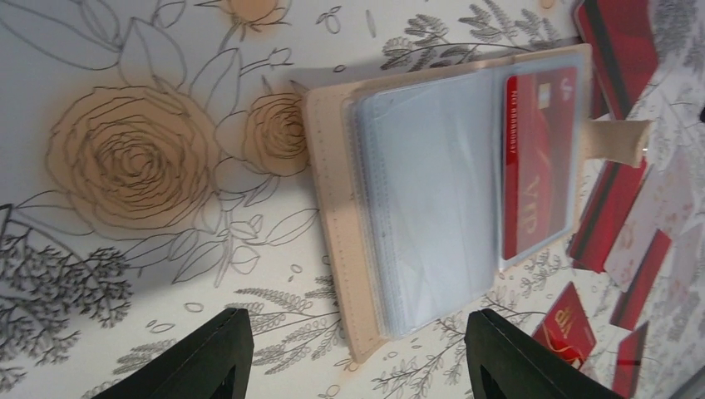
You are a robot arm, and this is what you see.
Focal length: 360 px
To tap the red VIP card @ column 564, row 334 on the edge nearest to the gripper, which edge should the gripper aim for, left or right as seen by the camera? left
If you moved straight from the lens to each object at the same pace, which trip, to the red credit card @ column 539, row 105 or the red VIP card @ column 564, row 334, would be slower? the red VIP card
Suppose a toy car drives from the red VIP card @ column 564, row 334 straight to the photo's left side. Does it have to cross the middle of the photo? yes
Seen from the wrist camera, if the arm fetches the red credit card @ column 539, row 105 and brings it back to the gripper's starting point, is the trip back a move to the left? yes
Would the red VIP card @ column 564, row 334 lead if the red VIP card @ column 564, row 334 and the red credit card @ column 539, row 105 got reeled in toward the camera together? no
